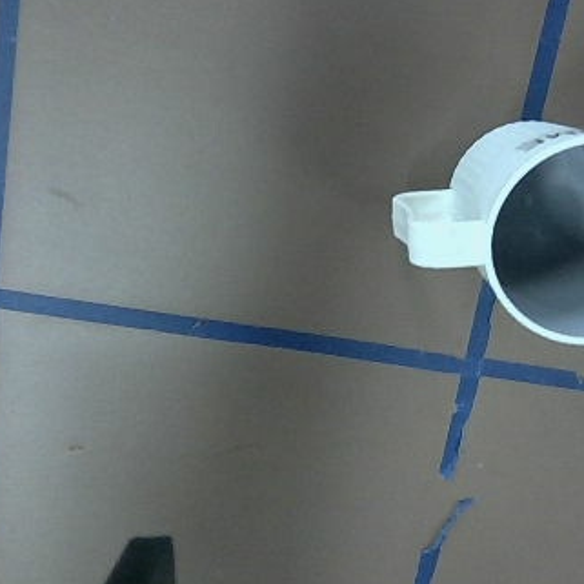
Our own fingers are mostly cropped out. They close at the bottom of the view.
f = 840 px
Operator: Measured only along the gripper's pointing direction, how far away from the fingertips is the cup at (579, 224)?
Robot: Roughly 26.2 cm
Operator: How far should you strafe to line up with the cup at (579, 224)?
Robot: Right 9.6 cm
